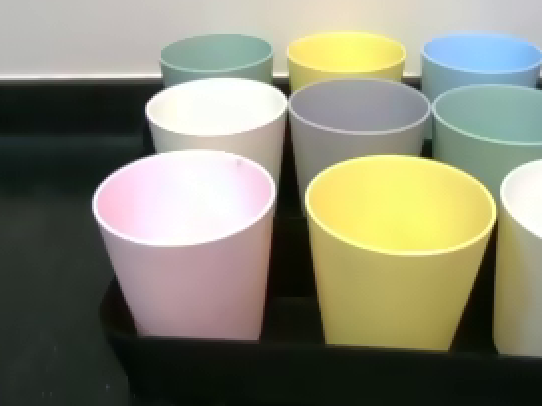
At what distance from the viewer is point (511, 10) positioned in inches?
19.62

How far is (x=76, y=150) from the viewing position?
522 millimetres

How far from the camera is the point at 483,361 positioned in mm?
256

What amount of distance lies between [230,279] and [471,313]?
138mm

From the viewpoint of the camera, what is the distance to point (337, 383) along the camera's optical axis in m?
0.273

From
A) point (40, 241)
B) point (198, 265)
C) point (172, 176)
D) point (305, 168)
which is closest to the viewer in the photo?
point (198, 265)

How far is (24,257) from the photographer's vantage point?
1.291ft

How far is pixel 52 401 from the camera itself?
0.964 feet

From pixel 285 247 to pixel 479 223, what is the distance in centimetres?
10.9

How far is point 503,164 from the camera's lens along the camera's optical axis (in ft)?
1.031

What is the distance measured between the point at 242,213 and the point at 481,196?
0.105 metres

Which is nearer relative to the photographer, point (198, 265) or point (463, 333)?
point (198, 265)

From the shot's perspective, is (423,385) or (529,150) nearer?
(423,385)

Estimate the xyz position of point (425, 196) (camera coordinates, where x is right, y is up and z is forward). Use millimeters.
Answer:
(70, 3, 293)

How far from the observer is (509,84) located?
36.4 centimetres

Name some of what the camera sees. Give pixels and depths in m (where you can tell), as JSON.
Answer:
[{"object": "yellow cup", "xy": [399, 249]}, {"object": "tray", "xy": [421, 381], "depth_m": 0.270}, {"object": "pink cup", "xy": [184, 241]}]

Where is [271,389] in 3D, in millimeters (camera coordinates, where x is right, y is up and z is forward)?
(1, -81, 279)

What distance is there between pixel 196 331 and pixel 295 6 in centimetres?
31.3
